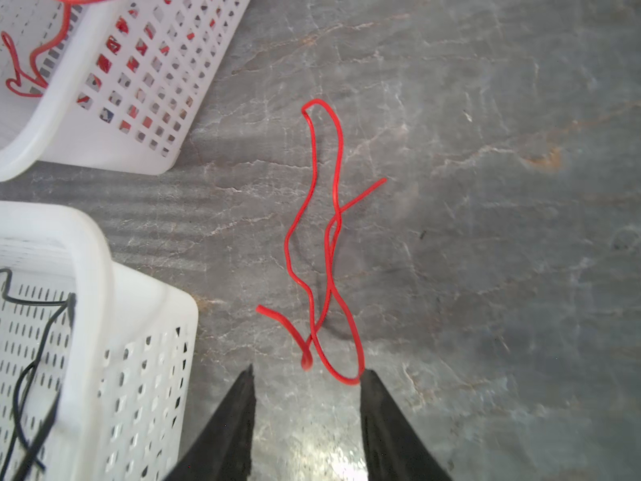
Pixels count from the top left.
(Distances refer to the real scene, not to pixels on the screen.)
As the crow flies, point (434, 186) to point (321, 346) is 11.7 centimetres.
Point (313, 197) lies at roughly 18.8 centimetres from the camera.
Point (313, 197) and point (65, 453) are 15.8 centimetres apart.
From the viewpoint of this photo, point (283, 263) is 18.7 centimetres away.
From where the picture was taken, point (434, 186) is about 17.0 centimetres away.
